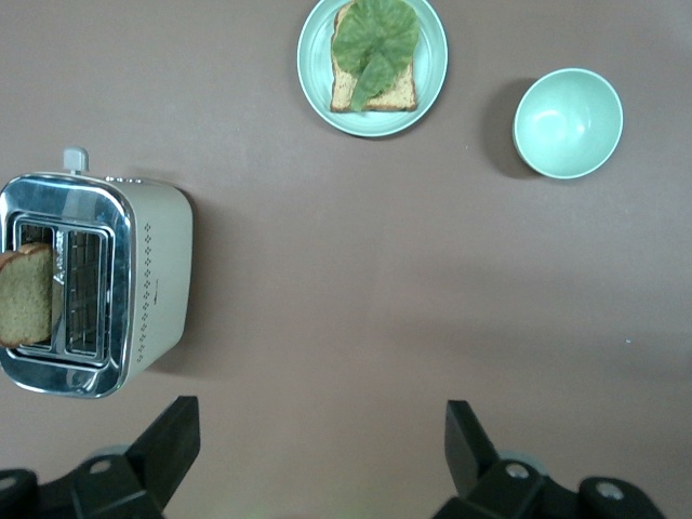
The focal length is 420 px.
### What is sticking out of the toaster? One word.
Bread

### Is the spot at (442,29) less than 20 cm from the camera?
no

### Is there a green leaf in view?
Yes, a leafy green one.

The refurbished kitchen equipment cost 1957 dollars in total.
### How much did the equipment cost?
The equipment cost 1957 dollars.

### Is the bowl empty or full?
It's empty.

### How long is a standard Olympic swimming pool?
50 metres

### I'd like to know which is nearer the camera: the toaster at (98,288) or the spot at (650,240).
the toaster at (98,288)

